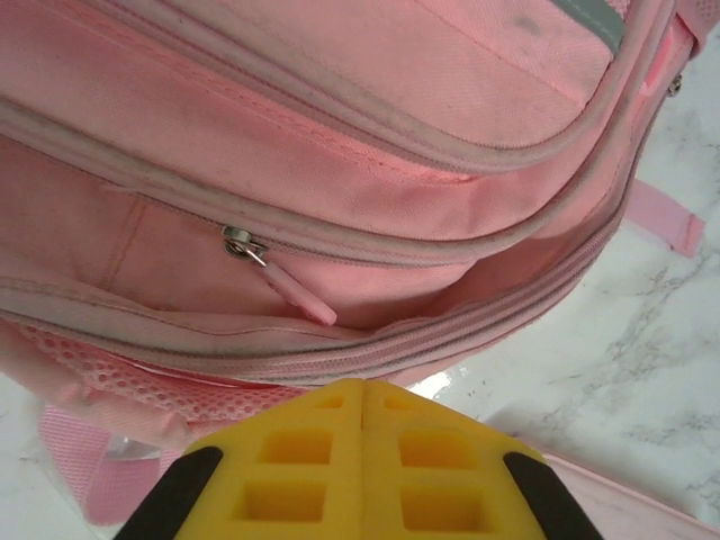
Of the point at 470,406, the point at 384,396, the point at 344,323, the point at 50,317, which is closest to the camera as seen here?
the point at 384,396

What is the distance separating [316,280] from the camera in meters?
0.133

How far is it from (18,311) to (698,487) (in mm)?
410

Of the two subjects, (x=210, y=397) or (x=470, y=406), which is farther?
(x=470, y=406)

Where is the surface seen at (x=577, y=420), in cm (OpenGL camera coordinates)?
(13.3, -9.1, -26.2)

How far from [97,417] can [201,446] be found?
88mm

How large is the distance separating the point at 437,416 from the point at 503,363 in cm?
17.9

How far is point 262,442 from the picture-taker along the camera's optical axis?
68 mm

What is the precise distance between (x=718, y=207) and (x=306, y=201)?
0.316m

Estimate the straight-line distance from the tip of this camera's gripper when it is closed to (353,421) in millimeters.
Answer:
24

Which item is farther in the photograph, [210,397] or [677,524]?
[677,524]

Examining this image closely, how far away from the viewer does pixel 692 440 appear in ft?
0.993

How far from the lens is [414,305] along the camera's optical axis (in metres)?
0.152

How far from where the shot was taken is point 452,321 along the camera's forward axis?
147mm

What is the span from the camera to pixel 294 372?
5.20 inches

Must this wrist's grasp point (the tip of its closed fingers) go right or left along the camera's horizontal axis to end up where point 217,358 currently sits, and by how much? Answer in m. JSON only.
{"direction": "left", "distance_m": 0.041}

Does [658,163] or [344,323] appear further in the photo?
[658,163]

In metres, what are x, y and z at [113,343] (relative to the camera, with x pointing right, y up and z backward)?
(-0.066, -0.020, -0.118)

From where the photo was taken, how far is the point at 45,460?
16.5 centimetres

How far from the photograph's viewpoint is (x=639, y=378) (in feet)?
0.916

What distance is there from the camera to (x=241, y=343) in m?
0.127

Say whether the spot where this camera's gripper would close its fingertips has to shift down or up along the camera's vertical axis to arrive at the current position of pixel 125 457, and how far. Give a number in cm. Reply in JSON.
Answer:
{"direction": "down", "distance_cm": 4.4}

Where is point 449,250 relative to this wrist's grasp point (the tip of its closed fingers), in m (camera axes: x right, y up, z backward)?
(0.027, 0.035, -0.038)

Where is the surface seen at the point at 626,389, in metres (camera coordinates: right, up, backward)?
(0.171, -0.077, -0.276)

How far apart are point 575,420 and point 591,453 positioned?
0.091 feet

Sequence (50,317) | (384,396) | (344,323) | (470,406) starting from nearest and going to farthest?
(384,396) → (50,317) → (344,323) → (470,406)

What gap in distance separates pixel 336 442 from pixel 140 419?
0.310ft
